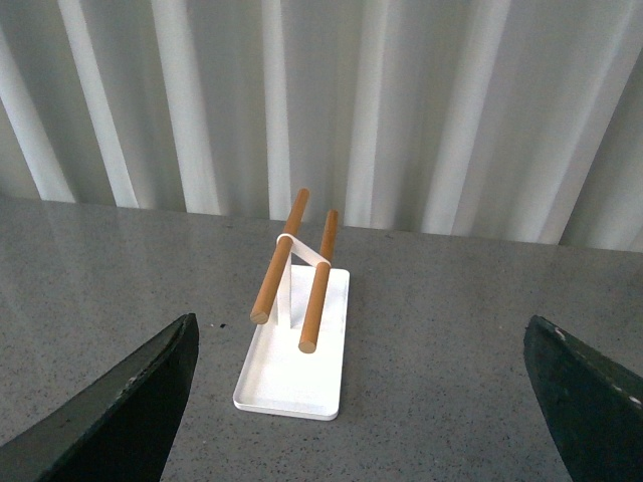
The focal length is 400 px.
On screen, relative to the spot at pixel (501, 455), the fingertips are higher.
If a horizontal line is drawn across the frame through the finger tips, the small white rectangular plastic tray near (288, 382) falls below it.
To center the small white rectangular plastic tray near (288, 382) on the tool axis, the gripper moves 4.4 cm to the left and 27.5 cm down.
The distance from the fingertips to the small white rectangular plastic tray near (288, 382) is 35.9 cm.
